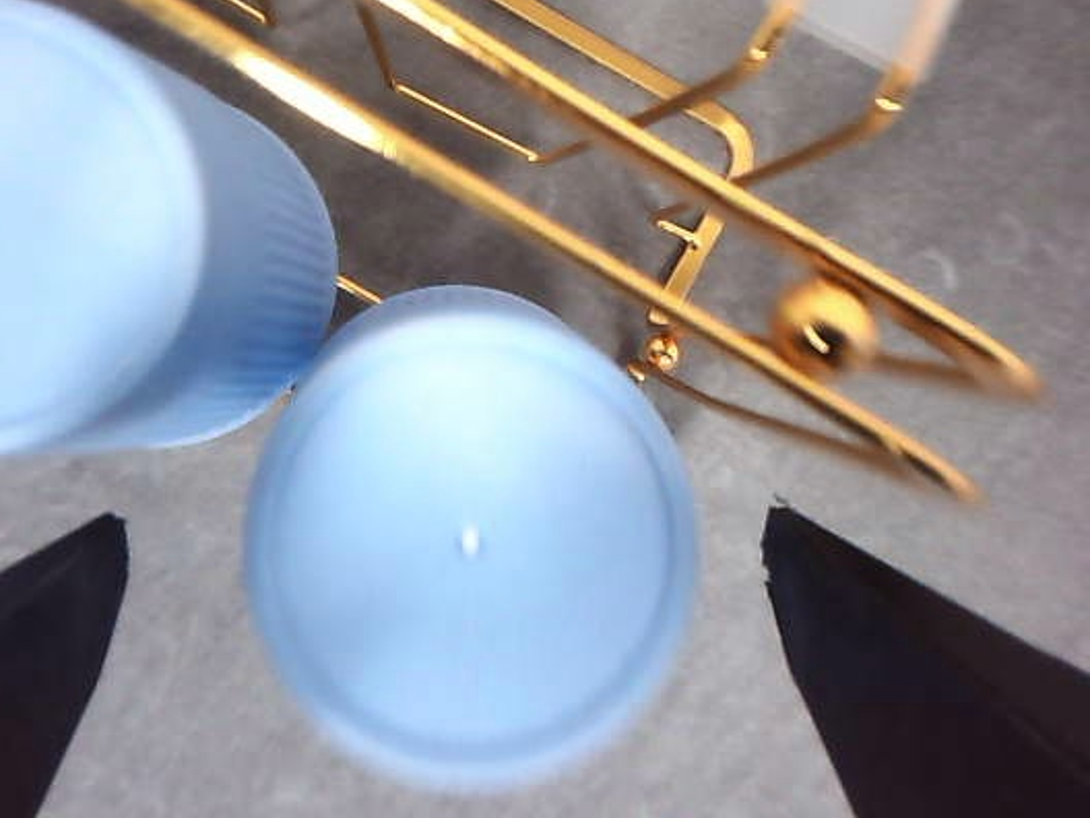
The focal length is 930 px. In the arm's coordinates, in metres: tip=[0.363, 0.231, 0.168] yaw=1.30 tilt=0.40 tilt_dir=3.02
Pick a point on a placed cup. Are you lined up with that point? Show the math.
Placed cup: at (473, 517)
Where the gripper would land: (453, 543)
Gap right in the picture: about 0.003 m
Gap up in the picture: about 0.006 m
Picture right, in the arm's axes = (cos(yaw), sin(yaw)) = (cos(1.30), sin(1.30)) = (0.267, 0.964)
Picture up, in the arm's axes = (-sin(yaw), cos(yaw)) = (-0.964, 0.267)
Move = gap right * picture right + gap up * picture up = 0.003 * (0.267, 0.964) + 0.006 * (-0.964, 0.267) = (-0.005, 0.004) m
New position = tip + move = (0.363, 0.231) + (-0.005, 0.004) = (0.358, 0.235) m
Distance to move = sqrt((-0.005)^2 + 0.004^2) = 0.006 m
Lined up (within 0.02 m)? 0.006 < 0.02, so yes
